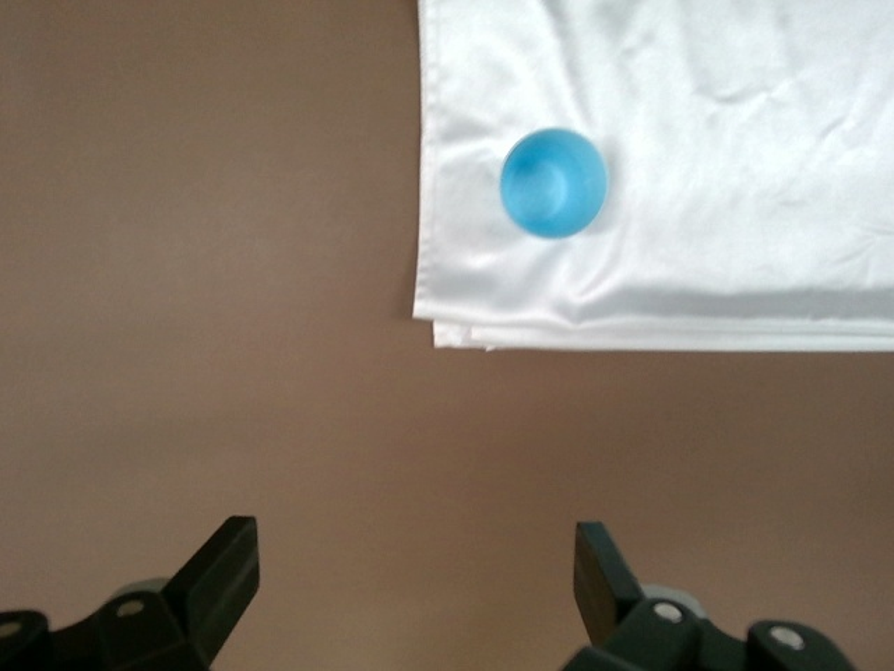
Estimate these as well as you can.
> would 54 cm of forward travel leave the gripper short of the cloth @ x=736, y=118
no
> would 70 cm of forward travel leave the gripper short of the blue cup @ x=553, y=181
no
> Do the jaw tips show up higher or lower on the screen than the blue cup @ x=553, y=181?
lower
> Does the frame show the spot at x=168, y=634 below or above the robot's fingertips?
below
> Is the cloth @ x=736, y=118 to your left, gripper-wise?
no
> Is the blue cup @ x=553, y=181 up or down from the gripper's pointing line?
up
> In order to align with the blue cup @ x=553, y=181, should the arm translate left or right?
right
